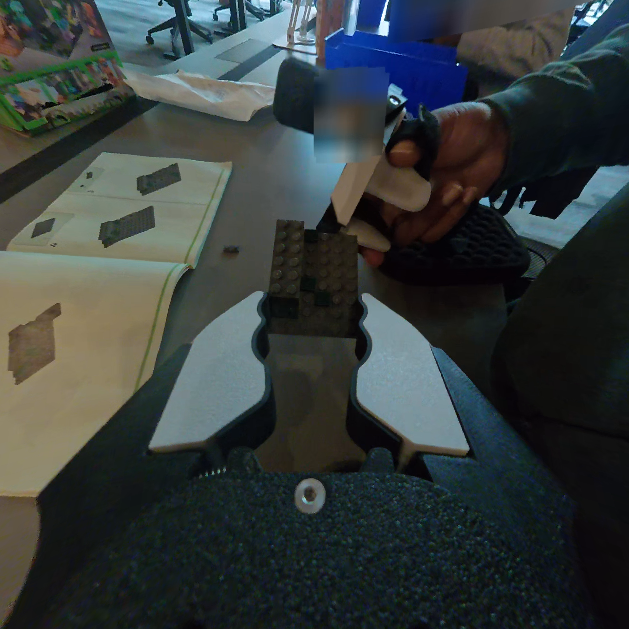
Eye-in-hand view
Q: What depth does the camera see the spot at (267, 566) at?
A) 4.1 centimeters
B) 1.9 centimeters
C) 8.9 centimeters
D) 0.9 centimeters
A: A)
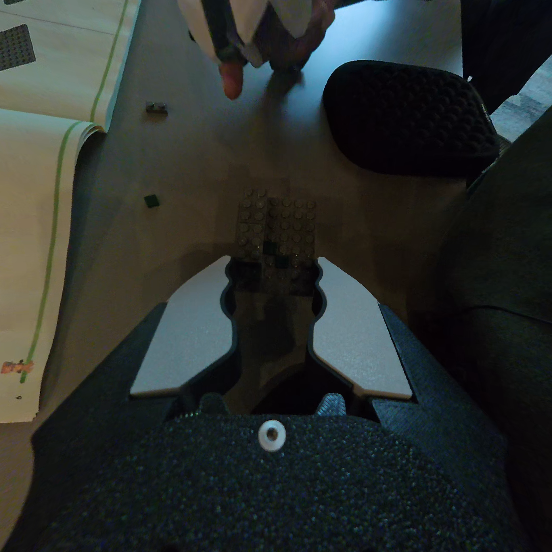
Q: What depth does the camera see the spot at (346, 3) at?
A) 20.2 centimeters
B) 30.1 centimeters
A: A)
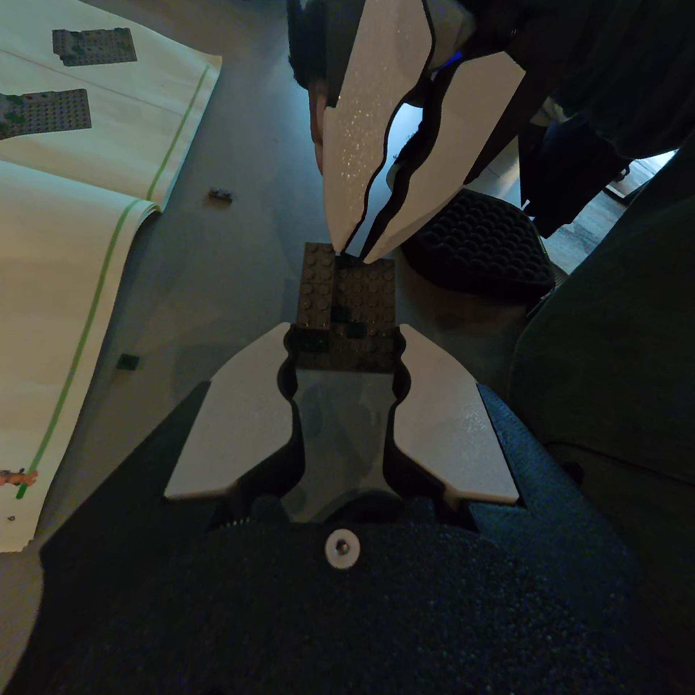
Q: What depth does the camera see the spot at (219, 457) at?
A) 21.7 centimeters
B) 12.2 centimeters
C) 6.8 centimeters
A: C)
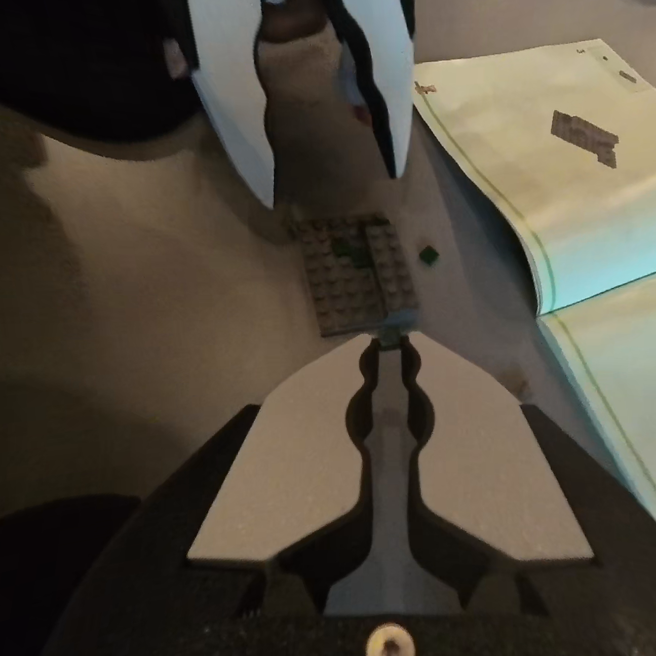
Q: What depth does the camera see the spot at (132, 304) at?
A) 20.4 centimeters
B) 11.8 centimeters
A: A)
